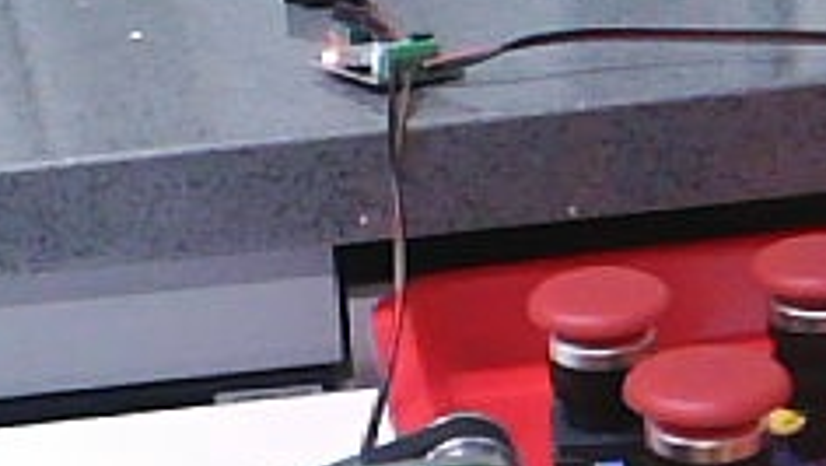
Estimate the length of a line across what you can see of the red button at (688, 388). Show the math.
Actual size ≈ 3.7 cm
Opposite edges: (624, 388), (789, 388)
Size in the image = 789 - 624 = 165 px
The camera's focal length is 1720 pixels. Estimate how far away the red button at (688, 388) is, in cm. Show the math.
Distance from the camera = focal length * actual size / size in the image = 1720 * 3.7 / 165 = 38.6 cm
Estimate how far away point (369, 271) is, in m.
0.586
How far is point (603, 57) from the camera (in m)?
0.597
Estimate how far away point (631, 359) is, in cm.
45.2
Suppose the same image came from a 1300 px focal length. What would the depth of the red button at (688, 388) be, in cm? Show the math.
Distance from the camera = focal length * actual size / size in the image = 1300 * 3.7 / 165 = 29.2 cm
